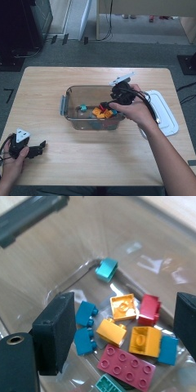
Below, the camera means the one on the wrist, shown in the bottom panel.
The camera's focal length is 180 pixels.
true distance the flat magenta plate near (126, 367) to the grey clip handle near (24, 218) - 20 cm
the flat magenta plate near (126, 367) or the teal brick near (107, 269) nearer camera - The flat magenta plate
